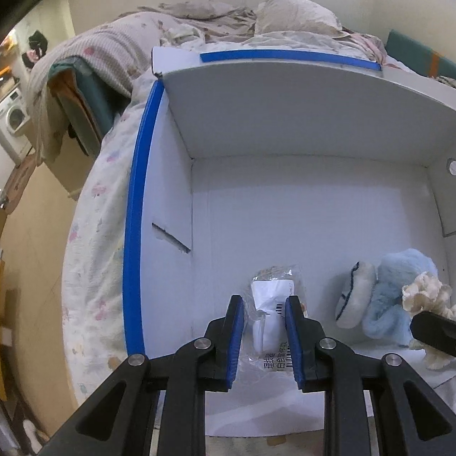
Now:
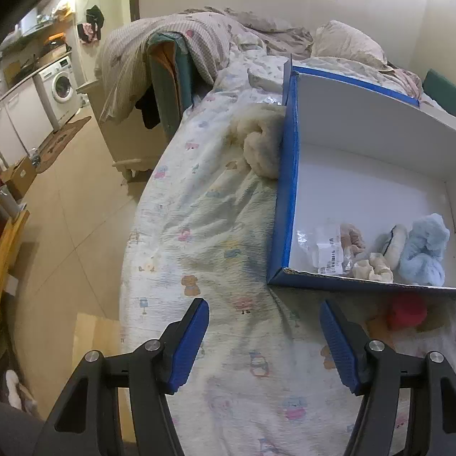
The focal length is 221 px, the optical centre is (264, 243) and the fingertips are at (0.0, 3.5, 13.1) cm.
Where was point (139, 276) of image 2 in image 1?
[74, 359]
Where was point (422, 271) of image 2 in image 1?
[394, 330]
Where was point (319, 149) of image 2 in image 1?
[248, 160]
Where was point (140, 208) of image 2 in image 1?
[64, 278]
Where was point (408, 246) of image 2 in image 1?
[375, 300]
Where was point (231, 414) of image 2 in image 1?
out of view
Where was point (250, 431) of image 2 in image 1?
out of view
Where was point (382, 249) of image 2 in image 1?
[336, 307]
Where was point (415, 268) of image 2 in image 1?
[383, 329]
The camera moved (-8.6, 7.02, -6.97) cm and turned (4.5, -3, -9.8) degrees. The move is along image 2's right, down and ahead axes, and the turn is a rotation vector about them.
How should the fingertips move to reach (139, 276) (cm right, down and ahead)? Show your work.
Match in image 1: (74, 359)
Lens distortion: too large to triangulate
Depth ≈ 22.7 cm
Right of the camera ≈ -14.7 cm
Down from the camera ≈ 3.8 cm
Offset = (right, down, depth) - fingertips = (-14.7, 3.8, 22.7) - (0.0, 3.5, 13.1) = (-14.7, 0.3, 9.6) cm
If I closed now, would that point be between the fingertips? no
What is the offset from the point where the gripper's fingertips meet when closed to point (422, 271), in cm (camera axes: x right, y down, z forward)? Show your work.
Match in image 1: (394, 330)
Lens distortion: too large to triangulate
Depth ≈ 21.4 cm
Right of the camera ≈ 19.0 cm
Down from the camera ≈ 3.3 cm
Offset = (right, down, depth) - fingertips = (19.0, 3.3, 21.4) - (0.0, 3.5, 13.1) = (19.0, -0.2, 8.3) cm
If I closed now, would that point be between the fingertips? no
